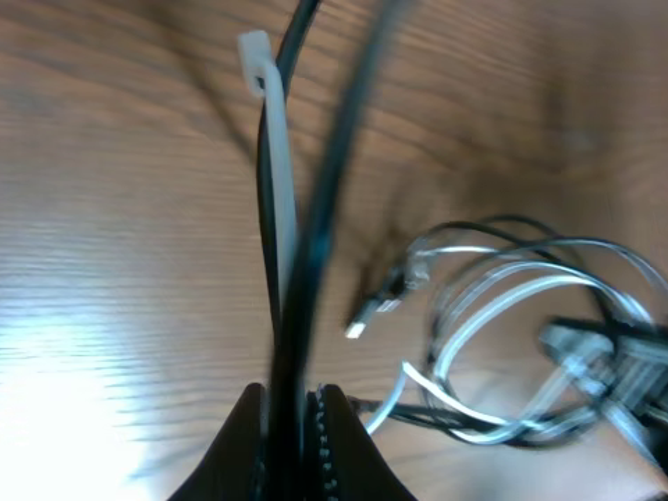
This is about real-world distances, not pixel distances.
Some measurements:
Query: Please give distance of point (x=479, y=96) from point (x=514, y=476).
Result: 0.397 m
Query: Depth ordering question: point (x=18, y=39) in front of point (x=166, y=355) relative to the camera? Return a boolean.
Result: True
Query: Tell me how far into the scene point (x=113, y=414) sits, measured from the camera.
Result: 0.240 m
Query: Going by depth from the camera, is point (x=514, y=476) the nearer one relative to point (x=459, y=221)? Return a boolean.
Result: False
Query: Point (x=459, y=221) to point (x=166, y=355), how far?
Result: 0.239 m
Query: Given 0.2 m, is point (x=149, y=407) nearer the camera than that? Return a boolean.
Result: False
Query: the depth at point (x=479, y=96)?
Result: 0.346 m
